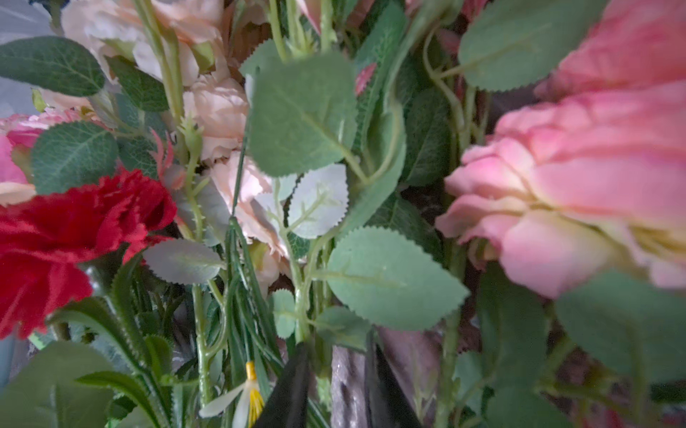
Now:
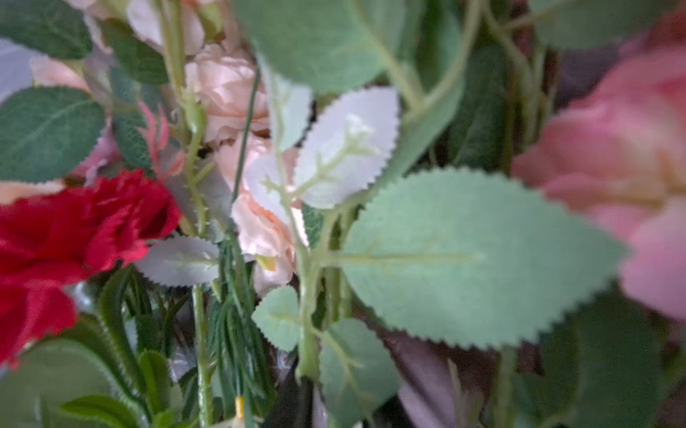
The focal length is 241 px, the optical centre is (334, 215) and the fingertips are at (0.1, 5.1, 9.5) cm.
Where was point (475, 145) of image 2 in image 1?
[424, 165]
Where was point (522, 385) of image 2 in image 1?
[468, 360]
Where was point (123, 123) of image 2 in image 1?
[128, 144]
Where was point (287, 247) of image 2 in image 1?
[276, 248]
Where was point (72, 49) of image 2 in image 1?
[88, 86]
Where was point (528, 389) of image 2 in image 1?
[472, 363]
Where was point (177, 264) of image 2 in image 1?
[178, 262]
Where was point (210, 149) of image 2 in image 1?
[206, 167]
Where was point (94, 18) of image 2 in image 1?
[104, 57]
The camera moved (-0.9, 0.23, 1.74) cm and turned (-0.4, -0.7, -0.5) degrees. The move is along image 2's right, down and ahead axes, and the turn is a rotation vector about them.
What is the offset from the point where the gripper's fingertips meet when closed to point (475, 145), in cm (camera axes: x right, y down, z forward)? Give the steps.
Match in image 1: (424, 165)
Lens distortion: small
With the camera's turn undone = (424, 165) rotated by (0.4, 0.7, 0.5) degrees = (428, 164)
Disparity in x = 428 - 475 = -47 px
Pixels from centre = 428 - 334 = 94 px
Depth = (focal length · move right - pixels from centre · move ahead) / disparity = (241 · (-0.9) - 94 · 1.74) / (-47) = (-216.9 - 163.56) / (-47) = -380.46 / (-47) = 8.1 cm
Right of the camera ≈ 4.7 cm
Down from the camera ≈ -2.2 cm
From the fingertips = (right, down, depth) - fingertips = (4.7, -2.2, 8.1) - (0.1, 5.1, 9.5) = (4.6, -7.3, -1.4) cm
Between the fingers? no
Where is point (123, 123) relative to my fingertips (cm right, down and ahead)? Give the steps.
Match in image 1: (128, 144)
Lens distortion: small
With the camera's turn undone = (128, 144) rotated by (0.4, 0.7, 0.5) degrees = (133, 141)
Disparity in y = 141 - 123 = 18 px
Pixels from centre = 141 - 215 = -74 px
Depth = (focal length · move down - pixels from centre · move ahead) / disparity = (241 · 0.23 - (-74) · 1.74) / 18 = (55.43 - (-128.76)) / 18 = 184.19 / 18 = 10.2 cm
Right of the camera ≈ -8.9 cm
Down from the camera ≈ -3.6 cm
From the fingertips = (right, down, depth) - fingertips = (-8.9, -3.6, 10.2) - (0.1, 5.1, 9.5) = (-9.0, -8.7, 0.7) cm
Between the fingers? no
